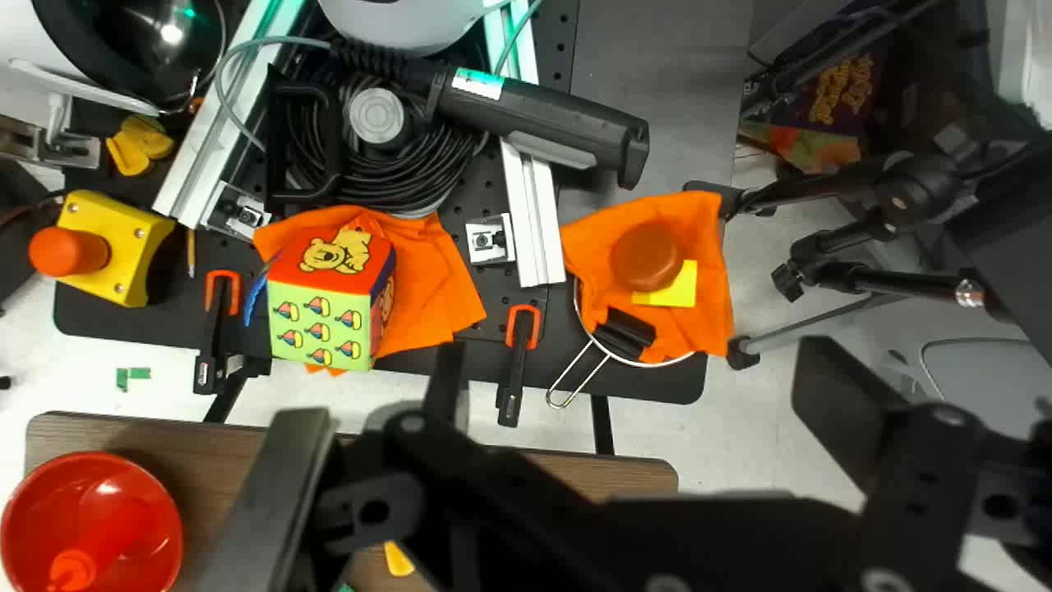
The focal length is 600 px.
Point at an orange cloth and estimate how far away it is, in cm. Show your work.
Pixel: (695, 330)
Edge pixels: (639, 199), (655, 362)
Size in pixels = √((655 - 639)² + (362 - 199)²) = 164 px
Physical size ≈ 14.7 cm
Depth = focal length × physical size / size in pixels = 600 × 14.7 / 164 = 53.8 cm
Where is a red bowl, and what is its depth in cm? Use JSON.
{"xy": [67, 512], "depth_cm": 56.3}
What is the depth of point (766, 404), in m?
1.270
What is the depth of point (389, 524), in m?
0.114
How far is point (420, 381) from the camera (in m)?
1.235
